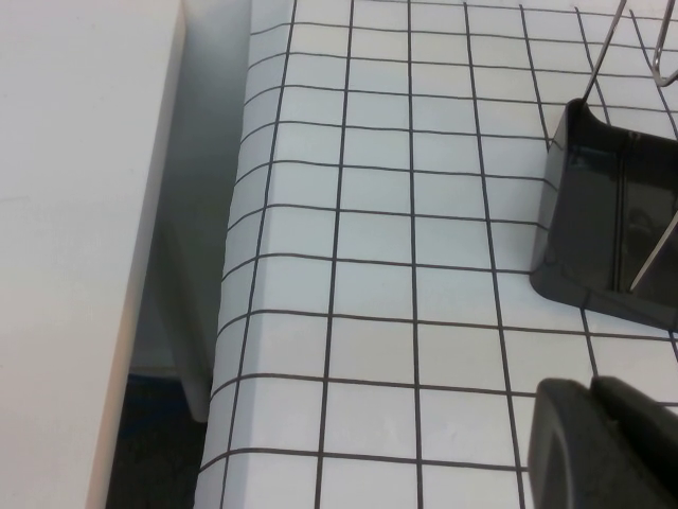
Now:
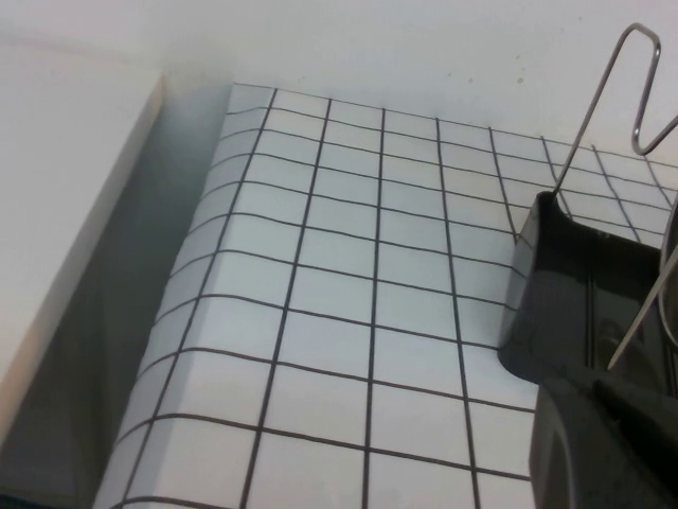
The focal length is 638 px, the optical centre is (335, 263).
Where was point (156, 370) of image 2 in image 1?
[233, 330]
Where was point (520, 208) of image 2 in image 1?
[554, 106]
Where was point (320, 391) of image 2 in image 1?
[372, 338]
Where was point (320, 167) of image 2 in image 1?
[350, 90]
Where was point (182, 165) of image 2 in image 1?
[216, 83]
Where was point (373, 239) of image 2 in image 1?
[408, 169]
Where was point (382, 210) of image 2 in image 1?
[415, 133]
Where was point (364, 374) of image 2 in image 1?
[410, 316]
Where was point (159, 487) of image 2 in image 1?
[254, 439]
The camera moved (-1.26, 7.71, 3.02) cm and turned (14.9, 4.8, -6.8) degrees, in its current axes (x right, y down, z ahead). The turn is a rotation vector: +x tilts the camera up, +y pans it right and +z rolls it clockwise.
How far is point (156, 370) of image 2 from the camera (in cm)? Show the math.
Same point in image 1: (233, 330)
Lens distortion: small
Without the rotation = (233, 330) rotated by (-14.9, -4.8, 6.8) degrees = (151, 492)
Shift in y = 492 − 370 = 122 px
Pixels from centre = 492 − 263 = 229 px
Depth = (focal length × move down − pixels from centre × move ahead) ÷ shift = (638 × 7.71 − 229 × 3.02) ÷ 122 = (4918.98 − 691.58) ÷ 122 = 4227.4 ÷ 122 = 34.7 cm
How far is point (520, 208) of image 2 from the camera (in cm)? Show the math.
Same point in image 1: (554, 106)
Lens distortion: small
Without the rotation = (554, 106) rotated by (-14.9, -4.8, 6.8) degrees = (498, 299)
Shift in y = 299 − 208 = 91 px
Pixels from centre = 299 − 263 = 36 px
Depth = (focal length × move down − pixels from centre × move ahead) ÷ shift = (638 × 7.71 − 36 × 3.02) ÷ 91 = (4918.98 − 108.72) ÷ 91 = 4810.26 ÷ 91 = 52.9 cm
